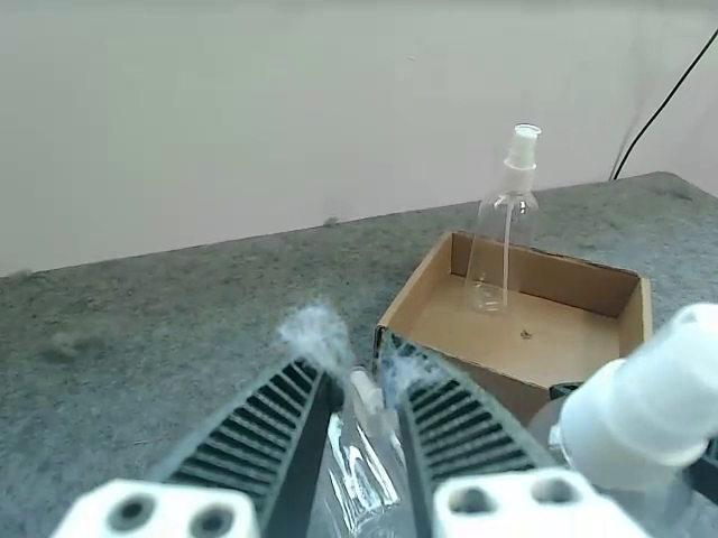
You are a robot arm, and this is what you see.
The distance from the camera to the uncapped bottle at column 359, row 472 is 10.6in.
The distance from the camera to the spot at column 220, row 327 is 14.7in.
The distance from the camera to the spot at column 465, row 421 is 3.6in.
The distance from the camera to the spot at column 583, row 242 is 20.0in.
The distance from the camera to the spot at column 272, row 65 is 16.4in.
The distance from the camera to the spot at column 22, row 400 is 12.0in.
